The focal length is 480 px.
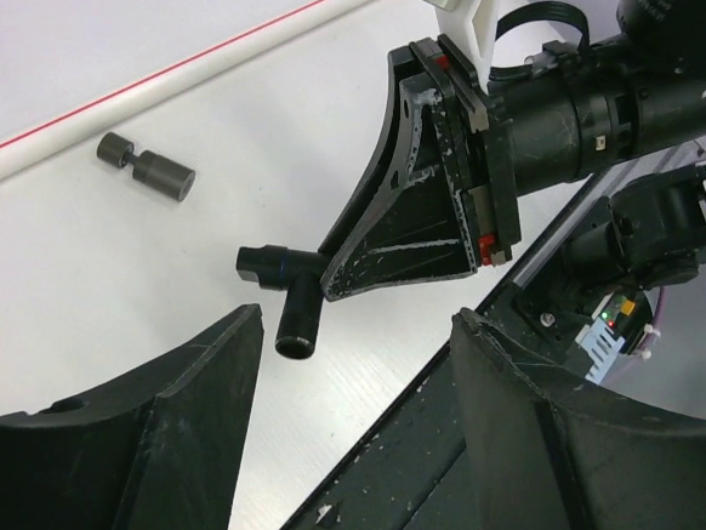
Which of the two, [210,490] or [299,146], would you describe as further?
[299,146]

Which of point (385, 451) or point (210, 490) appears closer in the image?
point (210, 490)

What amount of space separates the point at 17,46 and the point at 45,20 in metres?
0.036

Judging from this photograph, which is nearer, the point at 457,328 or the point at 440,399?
the point at 457,328

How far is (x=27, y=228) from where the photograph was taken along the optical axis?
1.118 feet

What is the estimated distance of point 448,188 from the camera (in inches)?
8.14

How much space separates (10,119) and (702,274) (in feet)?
2.372

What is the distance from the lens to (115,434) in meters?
0.062

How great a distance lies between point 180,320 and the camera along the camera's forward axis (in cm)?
35.6

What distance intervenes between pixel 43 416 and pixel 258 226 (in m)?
0.340

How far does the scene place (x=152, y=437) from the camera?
0.241 ft

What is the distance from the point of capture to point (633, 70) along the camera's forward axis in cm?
19.3

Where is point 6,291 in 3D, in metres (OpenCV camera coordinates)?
(-0.240, 0.019, 0.324)

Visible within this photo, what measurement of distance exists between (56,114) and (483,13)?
0.351m

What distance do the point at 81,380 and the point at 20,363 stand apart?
4.0 centimetres

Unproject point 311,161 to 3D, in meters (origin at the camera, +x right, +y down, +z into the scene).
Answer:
(-0.039, -0.095, 0.436)

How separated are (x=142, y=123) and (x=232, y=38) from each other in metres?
0.129

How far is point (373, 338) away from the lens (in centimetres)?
40.2

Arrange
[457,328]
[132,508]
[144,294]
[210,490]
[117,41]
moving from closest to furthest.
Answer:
[132,508] → [210,490] → [457,328] → [144,294] → [117,41]

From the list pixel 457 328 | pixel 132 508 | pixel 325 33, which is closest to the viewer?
pixel 132 508

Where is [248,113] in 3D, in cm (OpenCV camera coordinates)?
(-9.6, -13.9, 43.0)

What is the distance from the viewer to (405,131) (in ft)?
0.649

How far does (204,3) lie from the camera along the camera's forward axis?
1.488 feet
